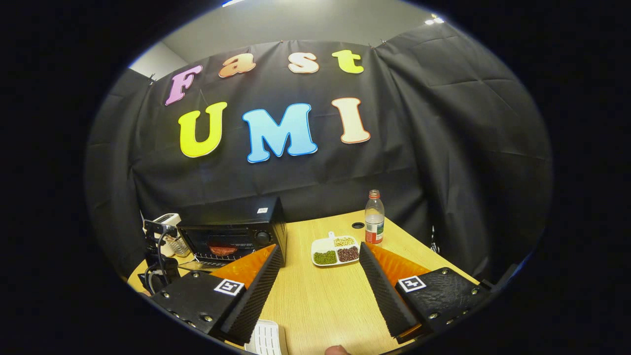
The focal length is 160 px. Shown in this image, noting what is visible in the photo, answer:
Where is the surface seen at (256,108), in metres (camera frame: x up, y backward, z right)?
(0.405, -0.663, -0.300)

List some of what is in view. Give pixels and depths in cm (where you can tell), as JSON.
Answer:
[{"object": "bottle", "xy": [374, 218], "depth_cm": 40.2}, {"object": "food", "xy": [223, 249]}]

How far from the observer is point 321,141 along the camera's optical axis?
718 millimetres

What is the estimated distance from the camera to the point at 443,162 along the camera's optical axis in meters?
0.581

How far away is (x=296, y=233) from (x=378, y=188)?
0.469 meters

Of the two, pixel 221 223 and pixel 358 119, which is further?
pixel 358 119

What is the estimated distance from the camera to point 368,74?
2.376 feet

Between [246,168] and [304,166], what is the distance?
0.274 meters

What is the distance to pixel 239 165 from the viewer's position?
684 mm

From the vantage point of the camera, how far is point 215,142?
65.0cm

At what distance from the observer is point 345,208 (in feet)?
2.469

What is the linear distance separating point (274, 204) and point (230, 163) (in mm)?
380

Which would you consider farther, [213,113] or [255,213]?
[213,113]

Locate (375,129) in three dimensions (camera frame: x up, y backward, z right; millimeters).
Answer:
(301, -741, 302)

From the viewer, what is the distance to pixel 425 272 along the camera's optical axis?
7.0cm

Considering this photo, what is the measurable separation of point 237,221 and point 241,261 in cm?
30.8

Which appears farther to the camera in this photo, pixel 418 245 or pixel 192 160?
pixel 192 160

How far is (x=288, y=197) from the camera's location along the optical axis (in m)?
0.723
